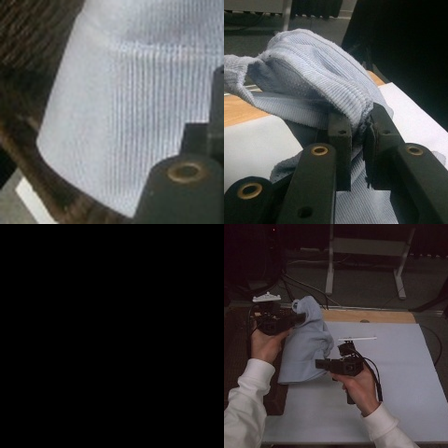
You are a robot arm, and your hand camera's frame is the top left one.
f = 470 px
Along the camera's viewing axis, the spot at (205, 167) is 7.1 cm out.
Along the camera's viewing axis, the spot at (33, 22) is 45.7 cm out.
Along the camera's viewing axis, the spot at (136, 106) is 13.0 cm out.
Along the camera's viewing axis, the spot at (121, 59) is 12.8 cm out.
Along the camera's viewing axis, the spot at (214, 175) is 6.8 cm out.
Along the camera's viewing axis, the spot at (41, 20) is 45.9 cm out.
